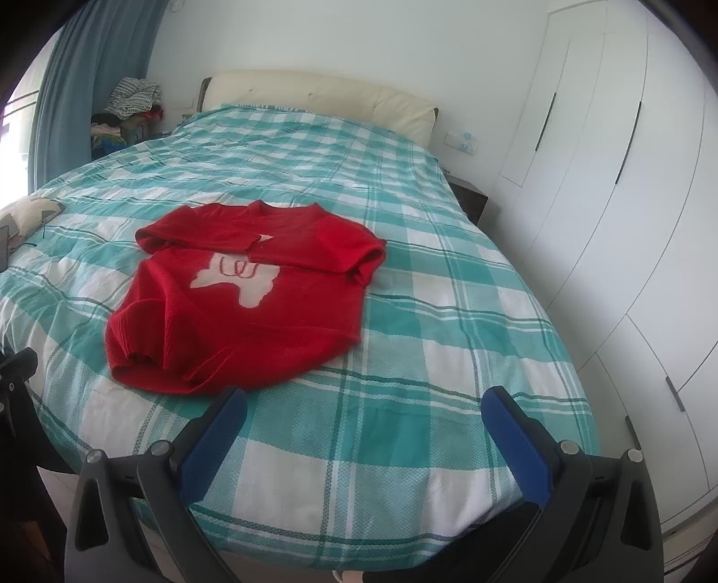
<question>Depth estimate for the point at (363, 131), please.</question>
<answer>1.378 metres</answer>
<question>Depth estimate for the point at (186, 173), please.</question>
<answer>0.663 metres</answer>
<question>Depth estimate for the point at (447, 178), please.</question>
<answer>1.579 metres</answer>
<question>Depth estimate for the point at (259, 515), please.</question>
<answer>0.165 metres</answer>
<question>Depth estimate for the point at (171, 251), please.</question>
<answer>0.369 metres</answer>
